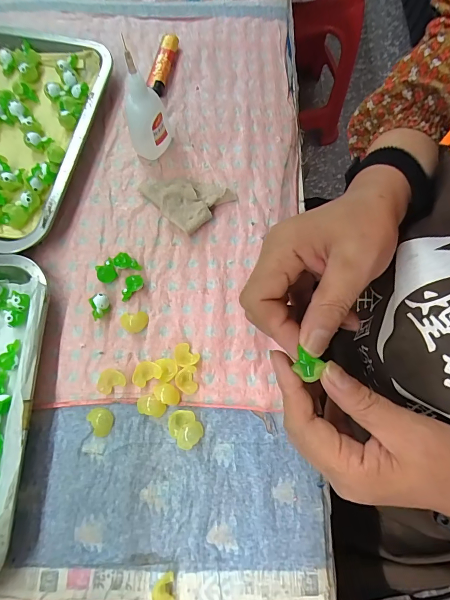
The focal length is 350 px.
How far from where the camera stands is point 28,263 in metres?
0.311

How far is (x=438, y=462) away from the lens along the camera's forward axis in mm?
202

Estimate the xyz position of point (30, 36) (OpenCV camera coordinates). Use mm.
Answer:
(-213, -288, 383)

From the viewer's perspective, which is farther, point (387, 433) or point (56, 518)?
point (56, 518)

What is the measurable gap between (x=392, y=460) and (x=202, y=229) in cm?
24.4

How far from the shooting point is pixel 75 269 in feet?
1.084

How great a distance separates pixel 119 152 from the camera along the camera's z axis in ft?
1.220

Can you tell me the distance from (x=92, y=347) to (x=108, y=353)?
1.6cm

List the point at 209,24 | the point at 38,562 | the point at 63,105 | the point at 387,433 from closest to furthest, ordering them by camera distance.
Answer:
the point at 387,433
the point at 38,562
the point at 63,105
the point at 209,24

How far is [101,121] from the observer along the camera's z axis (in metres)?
0.367

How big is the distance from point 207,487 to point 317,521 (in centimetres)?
8.8

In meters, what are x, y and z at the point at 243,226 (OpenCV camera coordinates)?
(0.018, -0.072, 0.344)

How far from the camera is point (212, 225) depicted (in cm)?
34.4

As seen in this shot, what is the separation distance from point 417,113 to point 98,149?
302 millimetres

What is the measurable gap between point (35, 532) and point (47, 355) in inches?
5.37

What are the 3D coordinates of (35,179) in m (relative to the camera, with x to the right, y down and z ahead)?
(-0.184, -0.117, 0.339)

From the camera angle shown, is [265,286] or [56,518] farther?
[56,518]

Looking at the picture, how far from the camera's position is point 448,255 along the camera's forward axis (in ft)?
0.761

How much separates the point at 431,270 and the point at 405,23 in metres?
1.571

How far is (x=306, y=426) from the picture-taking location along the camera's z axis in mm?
221

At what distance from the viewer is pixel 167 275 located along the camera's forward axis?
0.331m

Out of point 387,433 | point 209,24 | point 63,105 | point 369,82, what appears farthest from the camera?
point 369,82
